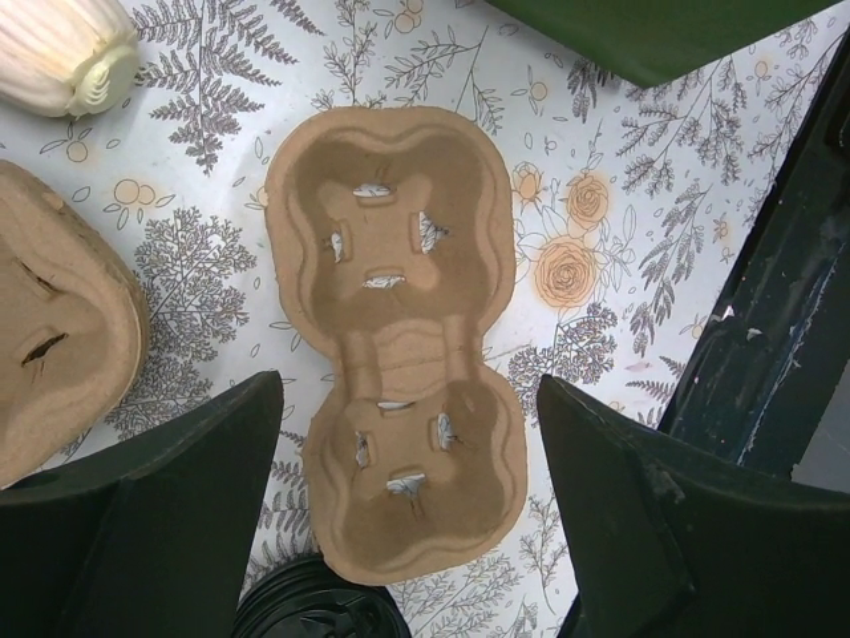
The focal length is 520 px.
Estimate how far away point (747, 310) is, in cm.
33.8
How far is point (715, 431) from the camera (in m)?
0.347
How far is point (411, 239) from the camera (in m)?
0.264
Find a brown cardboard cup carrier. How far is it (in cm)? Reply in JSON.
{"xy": [391, 222], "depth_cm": 26.0}
